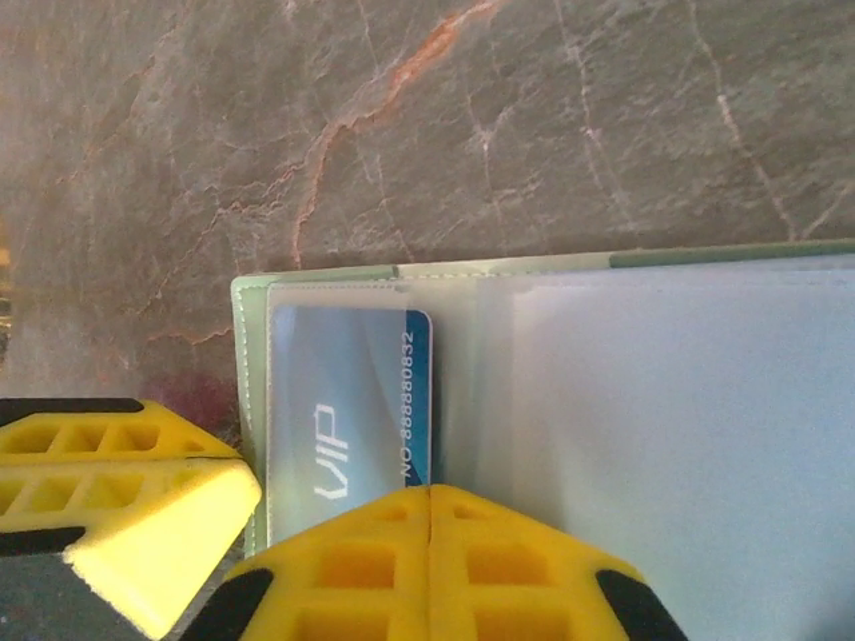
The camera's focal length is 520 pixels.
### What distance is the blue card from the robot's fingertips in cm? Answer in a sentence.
That's about 2.7 centimeters.

